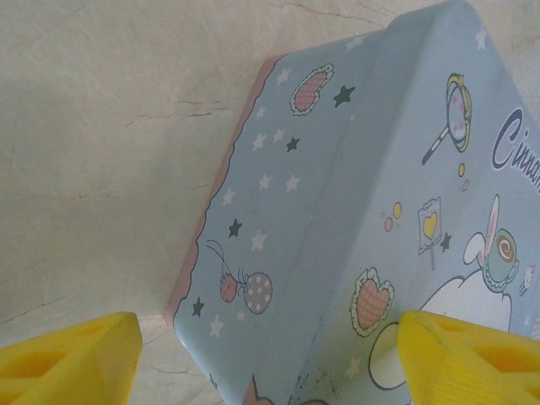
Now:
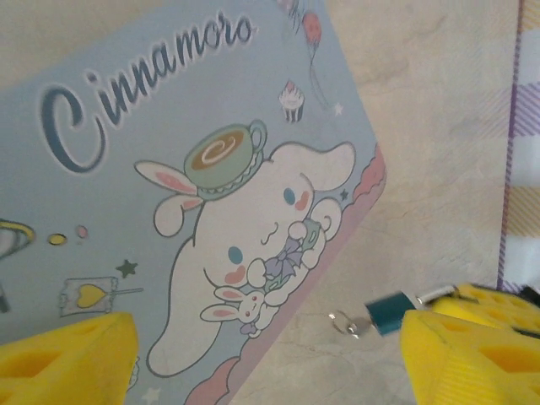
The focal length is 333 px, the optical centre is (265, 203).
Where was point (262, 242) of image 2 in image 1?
hidden
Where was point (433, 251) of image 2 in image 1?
hidden
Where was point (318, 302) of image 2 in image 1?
hidden
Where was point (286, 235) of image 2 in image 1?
hidden
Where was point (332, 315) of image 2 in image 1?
hidden
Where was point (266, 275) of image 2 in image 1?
hidden
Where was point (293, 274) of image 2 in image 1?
hidden
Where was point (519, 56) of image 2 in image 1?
out of view
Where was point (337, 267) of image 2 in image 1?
hidden
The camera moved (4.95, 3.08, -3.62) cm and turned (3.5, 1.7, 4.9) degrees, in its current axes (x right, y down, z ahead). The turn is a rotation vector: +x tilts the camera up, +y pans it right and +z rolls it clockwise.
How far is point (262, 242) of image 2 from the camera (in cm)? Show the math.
In image 1: hidden, so can't triangulate
Depth: about 13.6 cm
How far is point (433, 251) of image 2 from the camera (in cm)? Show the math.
In image 1: hidden, so can't triangulate
Depth: about 39.5 cm
